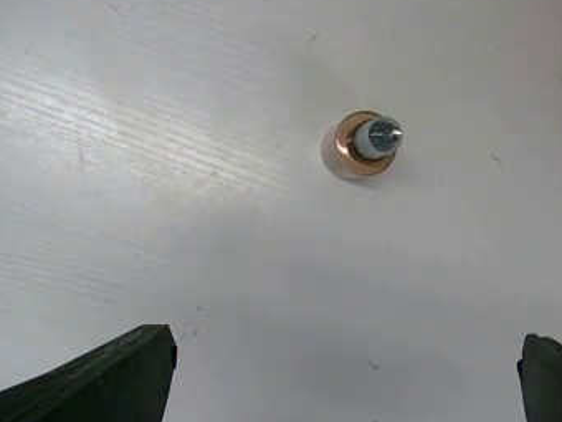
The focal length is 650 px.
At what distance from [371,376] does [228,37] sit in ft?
0.760

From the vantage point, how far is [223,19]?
41.1 cm

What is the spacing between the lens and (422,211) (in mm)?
421

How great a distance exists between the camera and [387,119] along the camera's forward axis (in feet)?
1.073

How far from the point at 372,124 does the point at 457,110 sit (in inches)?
4.72

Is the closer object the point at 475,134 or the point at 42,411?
the point at 42,411

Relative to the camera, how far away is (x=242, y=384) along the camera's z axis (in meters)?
0.413

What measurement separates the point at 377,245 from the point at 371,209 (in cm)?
2.4

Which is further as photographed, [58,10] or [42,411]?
[58,10]

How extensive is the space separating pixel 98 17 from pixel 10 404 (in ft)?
1.129

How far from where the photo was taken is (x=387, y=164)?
36.5 cm

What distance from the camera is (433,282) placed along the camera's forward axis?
422 millimetres

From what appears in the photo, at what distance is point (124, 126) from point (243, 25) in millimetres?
94

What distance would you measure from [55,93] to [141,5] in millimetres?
72

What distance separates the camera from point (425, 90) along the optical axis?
1.380 feet

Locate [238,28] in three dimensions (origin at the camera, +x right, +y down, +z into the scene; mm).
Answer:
(-24, -109, 412)

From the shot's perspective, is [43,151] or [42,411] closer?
[42,411]

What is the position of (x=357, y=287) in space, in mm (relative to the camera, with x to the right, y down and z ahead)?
(50, 50, 418)

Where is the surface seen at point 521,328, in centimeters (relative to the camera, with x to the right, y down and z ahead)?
(16.6, 8.1, 42.7)

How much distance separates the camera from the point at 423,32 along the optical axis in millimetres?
421

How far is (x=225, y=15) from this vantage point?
1.350 feet
